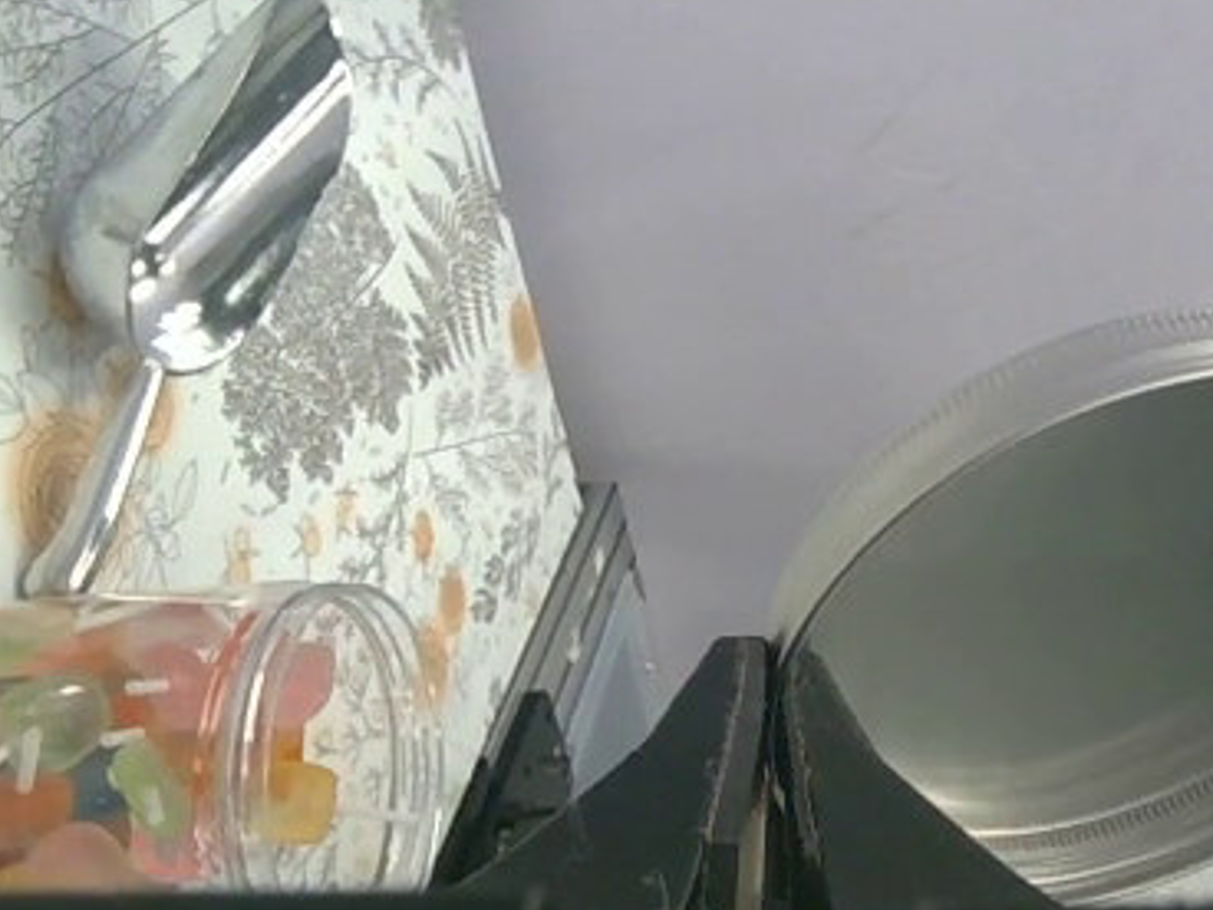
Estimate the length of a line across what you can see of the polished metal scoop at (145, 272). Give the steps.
True size: about 5.4 cm
Edges: (65, 221), (243, 334)
Size in pixels = sqrt((243 - 65)^2 + (334 - 221)^2) = 211 px
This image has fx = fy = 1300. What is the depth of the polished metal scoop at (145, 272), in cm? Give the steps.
Distance = focal length * true size / size in pixels = 1300 * 5.4 / 211 = 33.3 cm
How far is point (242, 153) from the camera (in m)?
0.336
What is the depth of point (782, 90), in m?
0.670
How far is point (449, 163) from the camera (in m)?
0.603
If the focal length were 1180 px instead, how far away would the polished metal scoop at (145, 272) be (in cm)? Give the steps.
Distance = focal length * true size / size in pixels = 1180 * 5.4 / 211 = 30.2 cm
